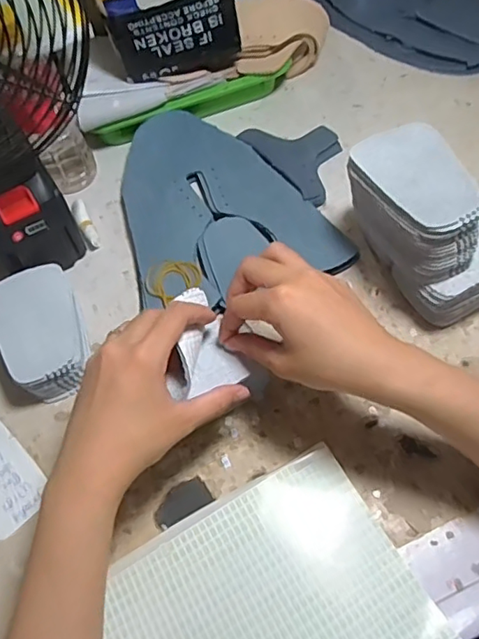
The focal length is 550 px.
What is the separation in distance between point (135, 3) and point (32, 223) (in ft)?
0.767

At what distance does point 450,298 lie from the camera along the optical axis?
0.419 m

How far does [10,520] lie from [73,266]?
230 millimetres

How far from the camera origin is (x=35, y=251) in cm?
48.2

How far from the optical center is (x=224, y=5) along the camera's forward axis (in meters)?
0.532

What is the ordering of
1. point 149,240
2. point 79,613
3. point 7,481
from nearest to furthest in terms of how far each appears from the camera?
point 79,613, point 7,481, point 149,240

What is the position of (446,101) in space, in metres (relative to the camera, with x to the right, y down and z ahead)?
(0.233, -0.246, 0.612)

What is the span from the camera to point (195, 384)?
39.3 centimetres

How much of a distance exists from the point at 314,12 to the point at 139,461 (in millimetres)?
562

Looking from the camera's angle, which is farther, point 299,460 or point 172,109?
point 172,109

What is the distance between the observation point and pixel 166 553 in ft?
1.266

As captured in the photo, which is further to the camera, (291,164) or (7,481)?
(291,164)

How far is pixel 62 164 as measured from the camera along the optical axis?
1.820ft

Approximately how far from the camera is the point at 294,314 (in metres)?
0.340

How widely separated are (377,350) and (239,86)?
0.389 meters

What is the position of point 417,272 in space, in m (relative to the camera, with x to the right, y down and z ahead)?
(0.135, -0.037, 0.422)

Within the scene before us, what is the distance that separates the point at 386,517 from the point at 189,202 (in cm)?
33.0

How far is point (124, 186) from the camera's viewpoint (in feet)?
1.860

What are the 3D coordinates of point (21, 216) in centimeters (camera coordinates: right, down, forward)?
(-17.9, -8.5, 44.9)

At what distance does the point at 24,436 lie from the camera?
0.442 m

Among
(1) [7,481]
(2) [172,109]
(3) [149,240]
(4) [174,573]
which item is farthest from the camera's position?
(2) [172,109]

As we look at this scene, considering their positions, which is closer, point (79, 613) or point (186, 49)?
point (79, 613)

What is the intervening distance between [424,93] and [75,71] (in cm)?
41.4
